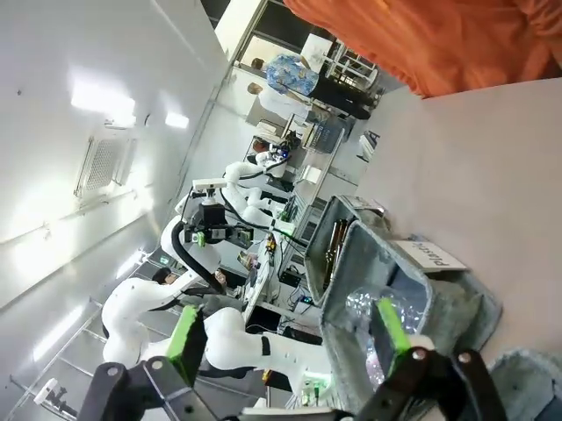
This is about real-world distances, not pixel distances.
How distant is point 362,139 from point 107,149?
98.30 inches

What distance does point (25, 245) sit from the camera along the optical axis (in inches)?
72.83

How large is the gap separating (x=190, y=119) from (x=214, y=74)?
0.941 m

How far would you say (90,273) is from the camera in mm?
3052

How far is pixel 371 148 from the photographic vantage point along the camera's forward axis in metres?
2.858

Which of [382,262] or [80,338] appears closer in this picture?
[382,262]

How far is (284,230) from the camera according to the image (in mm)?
2308

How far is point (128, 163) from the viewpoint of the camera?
3.057 meters

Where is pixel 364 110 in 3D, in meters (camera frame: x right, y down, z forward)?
(1.143, -1.468, 4.056)

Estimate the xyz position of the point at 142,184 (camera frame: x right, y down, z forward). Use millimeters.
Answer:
(-1779, -422, 3791)

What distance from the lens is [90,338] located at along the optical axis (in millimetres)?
2892

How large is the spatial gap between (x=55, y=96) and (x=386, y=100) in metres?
3.404

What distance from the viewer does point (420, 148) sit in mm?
640

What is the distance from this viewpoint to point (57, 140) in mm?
1861

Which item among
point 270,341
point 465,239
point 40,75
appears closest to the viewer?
point 465,239

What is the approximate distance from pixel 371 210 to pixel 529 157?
1.350ft

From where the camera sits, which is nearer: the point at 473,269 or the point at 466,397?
the point at 466,397

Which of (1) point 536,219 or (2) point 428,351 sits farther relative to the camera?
(1) point 536,219

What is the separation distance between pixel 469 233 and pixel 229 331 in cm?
66.1

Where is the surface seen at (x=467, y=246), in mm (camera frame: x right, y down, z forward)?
(263, 42, 393)

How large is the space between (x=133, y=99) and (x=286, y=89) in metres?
1.995

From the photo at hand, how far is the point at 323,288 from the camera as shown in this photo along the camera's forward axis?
2.538 feet

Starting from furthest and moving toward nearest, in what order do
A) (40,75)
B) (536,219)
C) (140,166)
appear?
(140,166) → (40,75) → (536,219)
